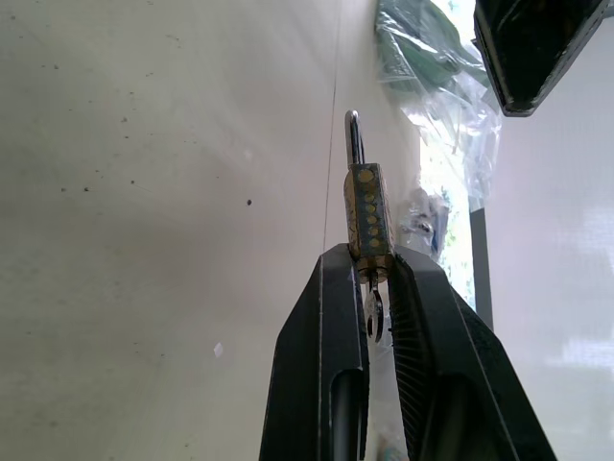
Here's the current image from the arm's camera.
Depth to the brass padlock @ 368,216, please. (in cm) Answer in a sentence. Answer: The distance from the camera to the brass padlock @ 368,216 is 9.4 cm.
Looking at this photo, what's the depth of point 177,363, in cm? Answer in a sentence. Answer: Measured from the camera, point 177,363 is 13.8 cm away.
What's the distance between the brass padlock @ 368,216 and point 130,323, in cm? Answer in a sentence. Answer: The distance of the brass padlock @ 368,216 from point 130,323 is about 8.5 cm.
